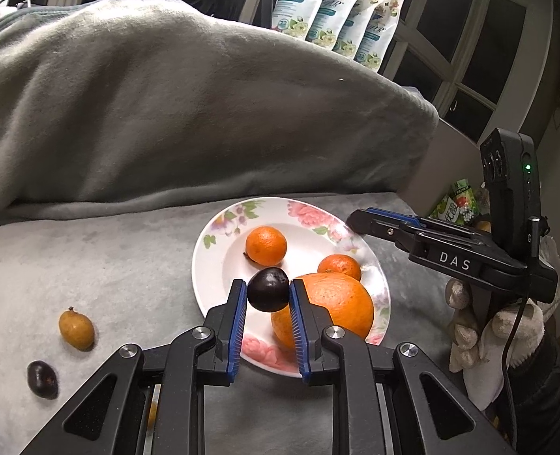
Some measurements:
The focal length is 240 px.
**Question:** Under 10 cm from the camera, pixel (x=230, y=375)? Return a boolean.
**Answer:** True

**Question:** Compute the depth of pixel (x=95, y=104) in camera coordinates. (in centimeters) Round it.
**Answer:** Roughly 14 cm

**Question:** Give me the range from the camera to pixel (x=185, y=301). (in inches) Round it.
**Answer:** Roughly 7 in

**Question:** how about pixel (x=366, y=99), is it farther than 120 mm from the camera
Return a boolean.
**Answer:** True

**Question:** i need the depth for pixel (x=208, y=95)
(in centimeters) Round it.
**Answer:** Roughly 18 cm

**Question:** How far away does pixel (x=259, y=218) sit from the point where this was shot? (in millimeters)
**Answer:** Roughly 239 mm

